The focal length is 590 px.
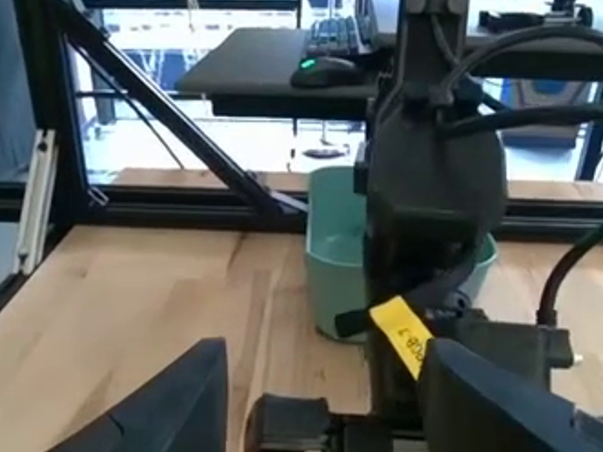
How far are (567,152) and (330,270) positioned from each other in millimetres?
3273

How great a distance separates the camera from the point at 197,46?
10.320 ft

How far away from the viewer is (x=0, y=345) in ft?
1.485

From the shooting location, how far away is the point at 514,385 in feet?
0.275

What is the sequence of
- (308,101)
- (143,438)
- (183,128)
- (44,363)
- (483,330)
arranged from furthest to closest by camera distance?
(308,101) → (183,128) → (44,363) → (483,330) → (143,438)

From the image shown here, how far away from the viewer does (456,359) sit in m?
0.094

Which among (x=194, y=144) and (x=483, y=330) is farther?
(x=194, y=144)

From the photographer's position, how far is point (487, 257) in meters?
0.457

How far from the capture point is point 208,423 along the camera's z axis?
0.085 meters

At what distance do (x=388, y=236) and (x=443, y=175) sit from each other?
34 millimetres

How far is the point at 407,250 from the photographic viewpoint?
0.264 m

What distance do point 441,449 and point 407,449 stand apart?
0.187 m

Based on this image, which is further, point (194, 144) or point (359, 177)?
point (194, 144)

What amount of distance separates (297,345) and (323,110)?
1.923ft

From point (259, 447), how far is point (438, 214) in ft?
0.409

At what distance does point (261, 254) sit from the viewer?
1.977 feet

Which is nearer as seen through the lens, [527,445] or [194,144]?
[527,445]

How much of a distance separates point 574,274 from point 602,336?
0.102 meters

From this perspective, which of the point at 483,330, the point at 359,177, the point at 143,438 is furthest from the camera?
the point at 359,177

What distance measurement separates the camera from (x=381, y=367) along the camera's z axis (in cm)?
28.0

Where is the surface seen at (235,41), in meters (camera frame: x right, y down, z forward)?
(-0.147, -0.409, 1.338)

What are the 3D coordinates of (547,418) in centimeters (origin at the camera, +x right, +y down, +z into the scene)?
(3.0, 2.4, 7.3)

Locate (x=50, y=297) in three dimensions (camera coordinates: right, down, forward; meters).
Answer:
(-0.225, 0.064, 0.517)
